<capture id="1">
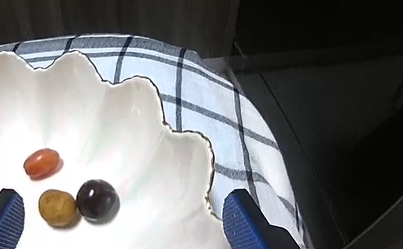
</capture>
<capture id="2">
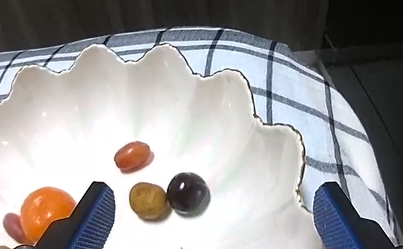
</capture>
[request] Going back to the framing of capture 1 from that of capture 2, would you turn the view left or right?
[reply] right
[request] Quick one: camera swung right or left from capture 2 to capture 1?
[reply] right
